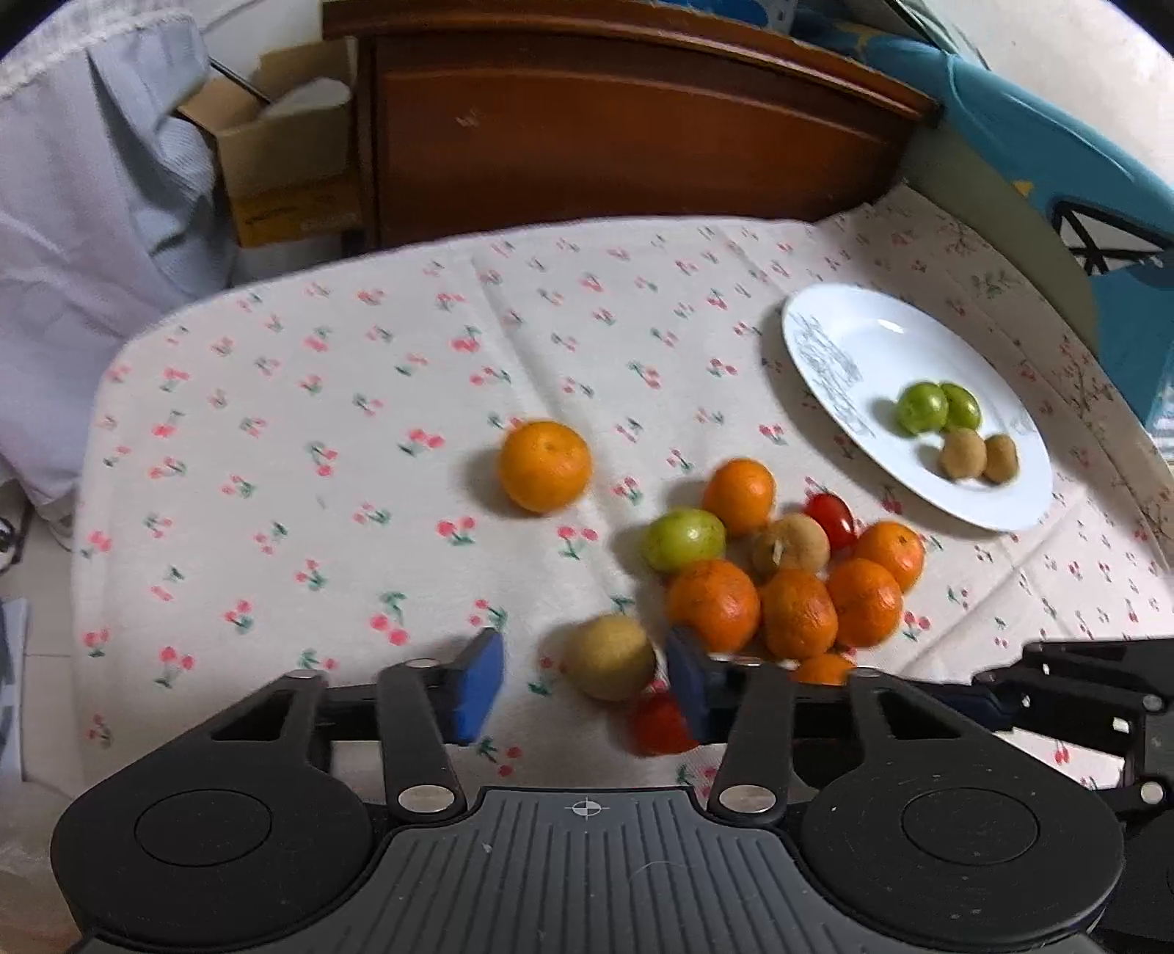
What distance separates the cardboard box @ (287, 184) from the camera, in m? 0.38m
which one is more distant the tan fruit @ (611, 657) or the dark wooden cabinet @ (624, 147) the dark wooden cabinet
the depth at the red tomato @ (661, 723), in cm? 15cm
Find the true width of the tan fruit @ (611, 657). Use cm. 3cm
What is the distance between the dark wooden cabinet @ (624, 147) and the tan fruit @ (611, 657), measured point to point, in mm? 359mm
